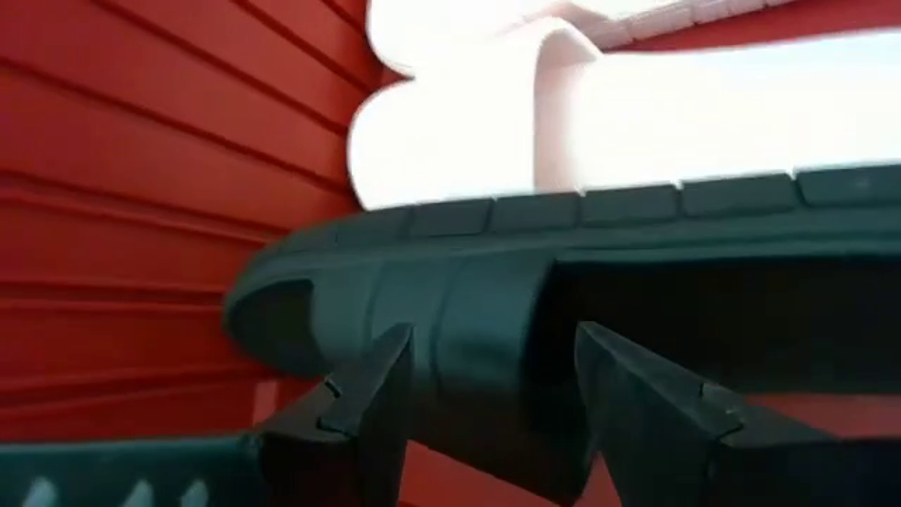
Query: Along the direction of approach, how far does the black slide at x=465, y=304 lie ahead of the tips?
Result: 23 millimeters
